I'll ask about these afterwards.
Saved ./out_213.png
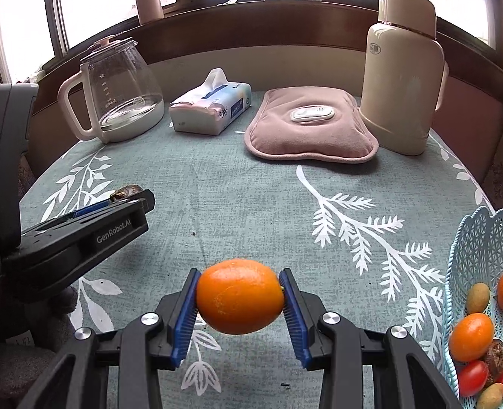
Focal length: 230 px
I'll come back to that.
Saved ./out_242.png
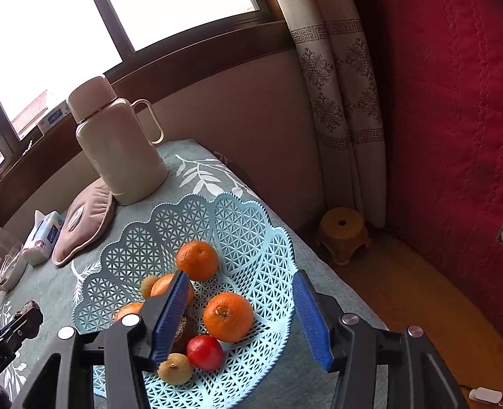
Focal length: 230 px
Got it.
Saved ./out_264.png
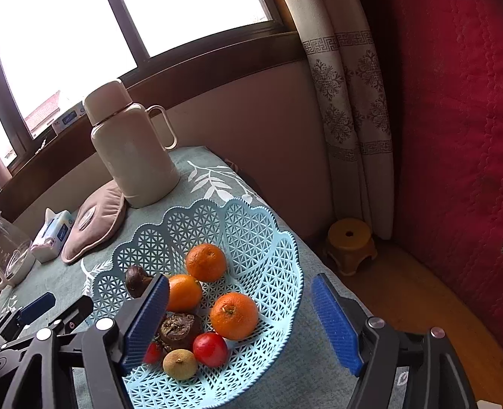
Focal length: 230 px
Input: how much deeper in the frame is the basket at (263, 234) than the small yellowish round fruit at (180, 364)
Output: Looks like 73 mm.
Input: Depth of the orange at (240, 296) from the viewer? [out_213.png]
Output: Estimated at 90 mm.
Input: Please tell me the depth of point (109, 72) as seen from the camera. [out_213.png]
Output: Around 309 mm.
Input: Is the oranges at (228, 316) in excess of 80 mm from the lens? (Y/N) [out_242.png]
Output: Y.
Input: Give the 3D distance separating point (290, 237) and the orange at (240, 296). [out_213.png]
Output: Around 111 mm, point to point.
